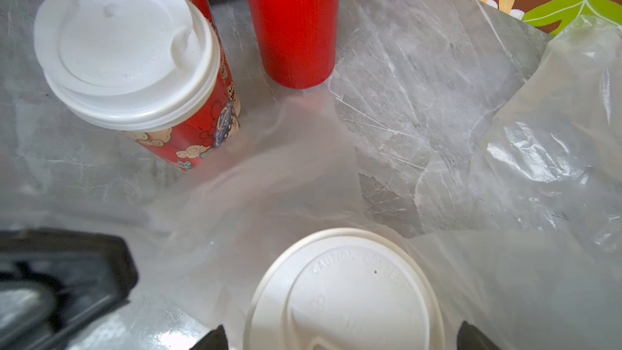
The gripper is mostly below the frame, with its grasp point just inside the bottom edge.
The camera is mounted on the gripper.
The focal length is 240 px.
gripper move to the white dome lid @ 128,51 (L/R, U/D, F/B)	left: 10.9 cm; up: 10.0 cm; forward: 8.0 cm
